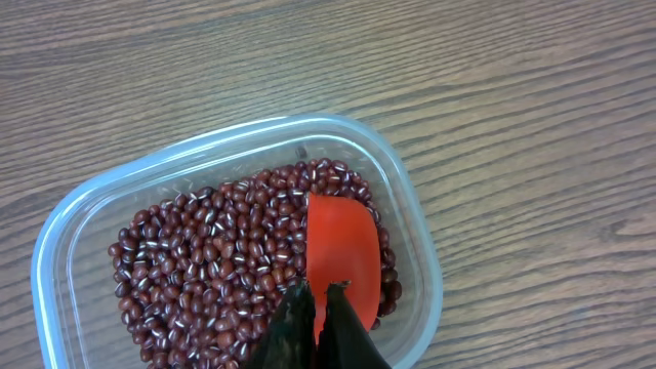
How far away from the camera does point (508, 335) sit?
200 millimetres

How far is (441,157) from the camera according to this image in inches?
8.44

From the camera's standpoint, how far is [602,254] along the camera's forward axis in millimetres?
207

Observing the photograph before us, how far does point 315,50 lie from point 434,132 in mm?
96

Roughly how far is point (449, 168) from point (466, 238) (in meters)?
0.045

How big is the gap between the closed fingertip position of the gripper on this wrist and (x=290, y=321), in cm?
2.6

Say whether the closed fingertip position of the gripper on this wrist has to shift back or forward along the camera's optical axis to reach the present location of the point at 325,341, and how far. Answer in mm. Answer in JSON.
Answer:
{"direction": "back", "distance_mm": 20}

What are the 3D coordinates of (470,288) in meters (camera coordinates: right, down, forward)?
(0.089, 0.065, 0.203)

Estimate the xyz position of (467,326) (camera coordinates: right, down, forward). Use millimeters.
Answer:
(86, 87, 200)

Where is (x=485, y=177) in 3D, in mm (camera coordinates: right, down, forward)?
(103, -3, 213)

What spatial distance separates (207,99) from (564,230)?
0.799 ft

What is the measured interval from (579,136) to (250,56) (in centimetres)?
22.4

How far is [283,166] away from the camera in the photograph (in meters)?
0.171

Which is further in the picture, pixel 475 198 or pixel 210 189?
pixel 475 198

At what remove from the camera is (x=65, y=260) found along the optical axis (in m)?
0.137

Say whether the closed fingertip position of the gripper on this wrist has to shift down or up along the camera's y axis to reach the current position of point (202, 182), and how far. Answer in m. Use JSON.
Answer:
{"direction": "up", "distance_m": 0.035}

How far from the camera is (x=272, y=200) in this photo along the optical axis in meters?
0.166

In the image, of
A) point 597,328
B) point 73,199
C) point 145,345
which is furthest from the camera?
point 597,328

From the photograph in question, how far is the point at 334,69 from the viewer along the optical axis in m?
0.222

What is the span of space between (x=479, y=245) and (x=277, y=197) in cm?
13.1

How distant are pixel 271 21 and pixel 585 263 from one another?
257 mm

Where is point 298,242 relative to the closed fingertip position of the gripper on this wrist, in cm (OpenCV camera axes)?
(-1.3, -0.6, 6.5)

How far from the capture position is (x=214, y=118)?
0.216m

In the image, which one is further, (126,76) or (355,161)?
(126,76)

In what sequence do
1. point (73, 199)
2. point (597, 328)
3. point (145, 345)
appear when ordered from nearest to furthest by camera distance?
1. point (73, 199)
2. point (145, 345)
3. point (597, 328)

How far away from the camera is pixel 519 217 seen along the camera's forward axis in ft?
0.689
